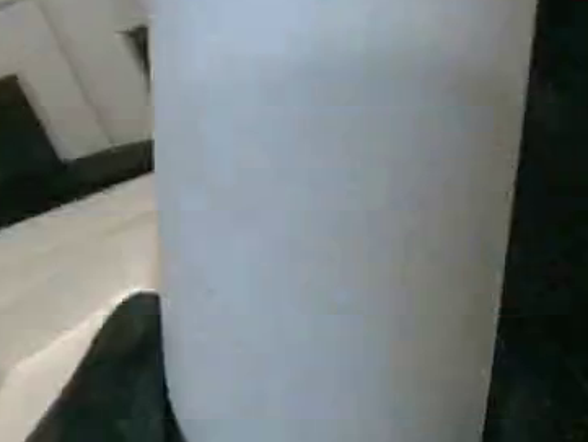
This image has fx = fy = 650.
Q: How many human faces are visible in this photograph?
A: There are zero human faces visible in this photograph.
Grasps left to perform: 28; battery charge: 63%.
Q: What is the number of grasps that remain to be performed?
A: There are 28 grasps left to perform.
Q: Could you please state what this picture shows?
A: The picture shows a blurry close view of a plain, whitish object with fairly straight sides, set against dark areas and some pale surfaces.
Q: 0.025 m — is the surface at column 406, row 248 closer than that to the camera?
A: No.
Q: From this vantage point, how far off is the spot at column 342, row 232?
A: Roughly 0.061 m.
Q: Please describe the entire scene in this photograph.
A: A large, smooth, pale object with a plain surface fills the middle of the view and extends past the top and bottom of the frame. The area to its right is almost entirely black, while the left side shows blurred whitish surfaces and dark shapes. The image is blurry overall, so few details can be made out.
